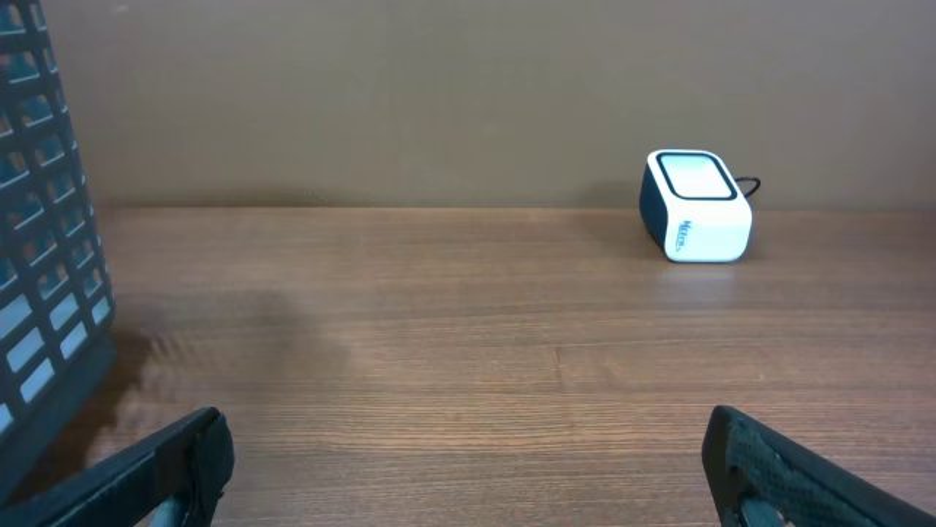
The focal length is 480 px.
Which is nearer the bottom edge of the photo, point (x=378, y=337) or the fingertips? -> The fingertips.
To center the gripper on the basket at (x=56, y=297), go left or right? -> Left.
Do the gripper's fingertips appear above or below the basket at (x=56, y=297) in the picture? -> Below.
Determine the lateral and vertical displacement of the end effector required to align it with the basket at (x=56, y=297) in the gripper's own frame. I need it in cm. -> 25.2 cm to the left, 7.2 cm down.
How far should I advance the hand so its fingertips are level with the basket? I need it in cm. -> Approx. 17.8 cm.
